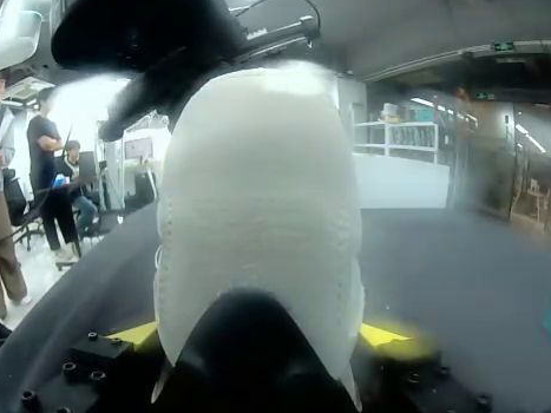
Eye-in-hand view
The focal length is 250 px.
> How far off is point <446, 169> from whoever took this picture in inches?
19 inches
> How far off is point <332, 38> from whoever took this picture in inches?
163 inches
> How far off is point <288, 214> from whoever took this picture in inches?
3 inches
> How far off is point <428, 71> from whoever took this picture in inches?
131 inches
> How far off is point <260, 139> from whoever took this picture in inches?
3 inches
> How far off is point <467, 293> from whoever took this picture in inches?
6 inches
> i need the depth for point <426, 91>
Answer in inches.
150 inches
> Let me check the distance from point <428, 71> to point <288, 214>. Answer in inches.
193 inches
